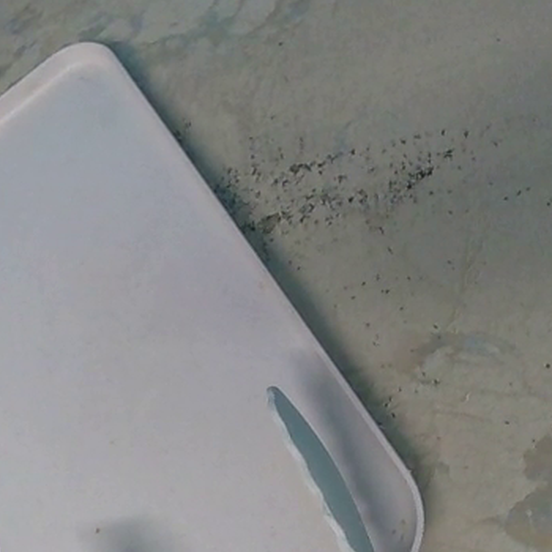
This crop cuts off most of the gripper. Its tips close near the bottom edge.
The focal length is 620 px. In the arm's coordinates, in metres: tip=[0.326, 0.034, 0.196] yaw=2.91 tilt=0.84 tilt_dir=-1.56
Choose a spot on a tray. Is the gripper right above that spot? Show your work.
Tray: at (49, 333)
Where the gripper would land: (412, 539)
Error right in the picture ≈ -0.198 m
Error up in the picture ≈ 0.114 m
Picture right, in the arm's axes = (cos(yaw), sin(yaw)) = (cos(2.91), sin(2.91)) = (-0.973, 0.230)
Picture up, in the arm's axes = (-sin(yaw), cos(yaw)) = (-0.230, -0.973)
Move = error right × picture right + error up × picture up = -0.198 × (-0.973, 0.230) + 0.114 × (-0.230, -0.973) = (0.166, -0.156) m
New position = tip + move = (0.326, 0.034) + (0.166, -0.156) = (0.492, -0.122) m
Distance to move = √(0.166² + (-0.156)²) = 0.228 m
Lined up (within 0.02 m)? 0.228 ≥ 0.02, so no
